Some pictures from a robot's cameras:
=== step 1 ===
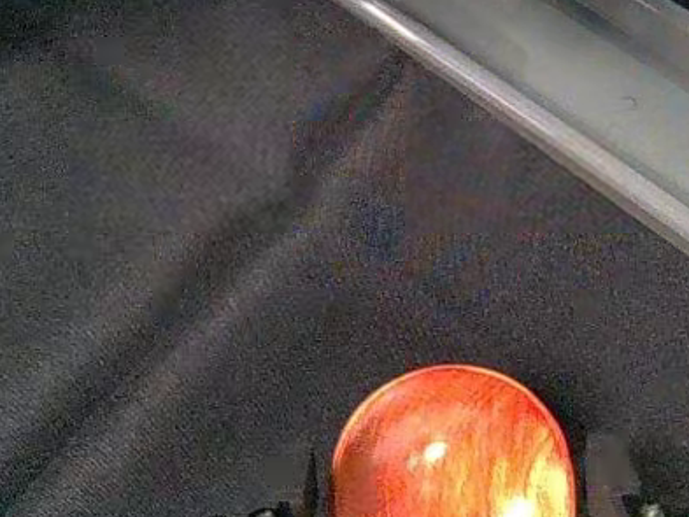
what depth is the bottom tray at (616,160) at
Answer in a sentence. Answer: By my estimate, the bottom tray at (616,160) is 20.2 cm from the camera.
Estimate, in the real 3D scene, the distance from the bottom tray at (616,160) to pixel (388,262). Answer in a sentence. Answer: The 3D distance between the bottom tray at (616,160) and pixel (388,262) comes to 7.7 cm.
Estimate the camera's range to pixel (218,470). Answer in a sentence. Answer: From where the picture was taken, pixel (218,470) is about 20.6 cm away.
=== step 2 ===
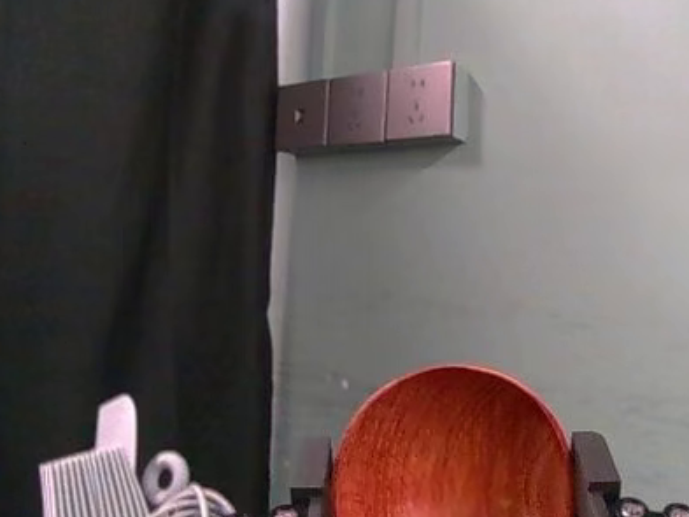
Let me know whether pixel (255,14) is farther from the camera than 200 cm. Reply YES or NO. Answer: NO
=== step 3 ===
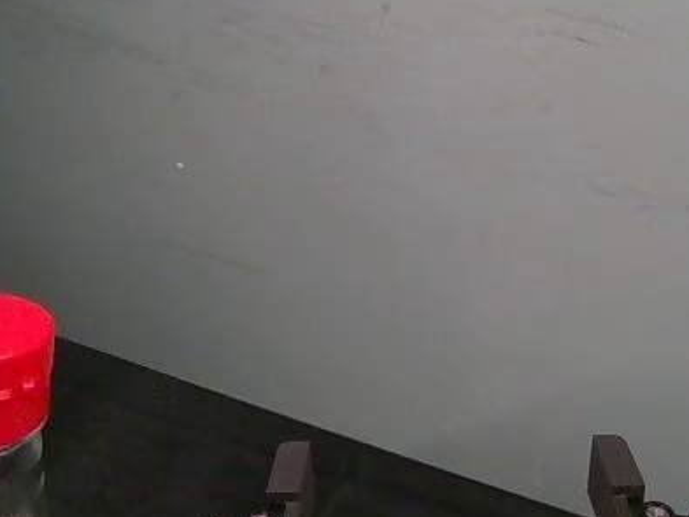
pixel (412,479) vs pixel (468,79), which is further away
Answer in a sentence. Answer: Comparing how far pixel (412,479) and pixel (468,79) are from the camera, the farther is pixel (468,79).
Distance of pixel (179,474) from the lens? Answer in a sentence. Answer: From the lens, pixel (179,474) is about 37.6 cm away.
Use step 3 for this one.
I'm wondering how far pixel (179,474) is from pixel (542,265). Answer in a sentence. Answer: Pixel (542,265) and pixel (179,474) are 41.7 cm apart.
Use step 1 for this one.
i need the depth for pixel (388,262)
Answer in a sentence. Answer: The depth of pixel (388,262) is 21.8 cm.
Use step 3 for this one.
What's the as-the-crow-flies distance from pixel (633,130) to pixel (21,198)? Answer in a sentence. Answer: The Euclidean distance from pixel (633,130) to pixel (21,198) measures 65.7 cm.
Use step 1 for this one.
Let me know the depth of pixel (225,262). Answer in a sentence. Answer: The distance between the camera and pixel (225,262) comes out to 22.3 cm.
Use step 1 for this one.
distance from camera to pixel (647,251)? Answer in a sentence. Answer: Pixel (647,251) lies at roughly 20.8 cm from the camera.
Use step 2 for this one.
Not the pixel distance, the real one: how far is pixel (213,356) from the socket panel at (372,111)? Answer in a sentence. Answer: From pixel (213,356) to the socket panel at (372,111) it is 36.0 cm.
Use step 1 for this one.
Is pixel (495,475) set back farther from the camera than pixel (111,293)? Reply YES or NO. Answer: NO
